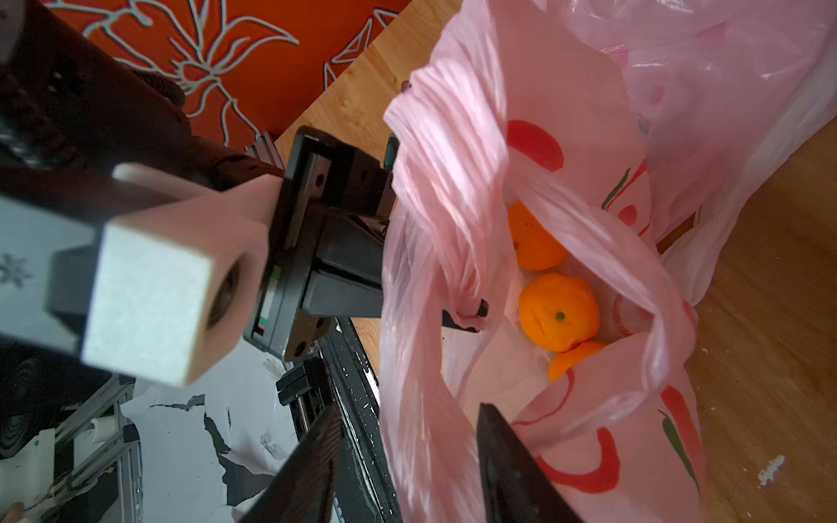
To line the hand up with the pink bag at (722,59), how far left or right, and how far up or down?
1: 310 millimetres to the right; 121 millimetres up 2: 310 millimetres to the right; 121 millimetres down 3: 310 millimetres to the left; 121 millimetres down 4: 310 millimetres to the left; 121 millimetres up
Answer: 1
What distance is the pink bag at (722,59) from the camera at?
1: 292 millimetres 2: 150 millimetres 3: 77 millimetres 4: 567 millimetres
Answer: 1
